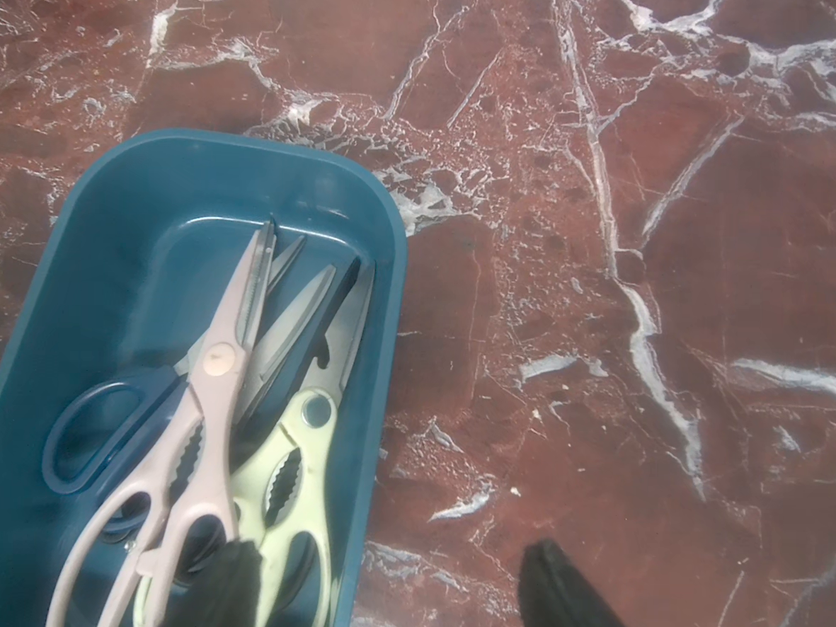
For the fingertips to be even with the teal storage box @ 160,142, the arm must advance 18 cm.
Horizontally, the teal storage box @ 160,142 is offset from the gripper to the left.
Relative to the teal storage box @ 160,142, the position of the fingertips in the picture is lower.
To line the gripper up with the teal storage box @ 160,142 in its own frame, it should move 12 cm left and 4 cm up.
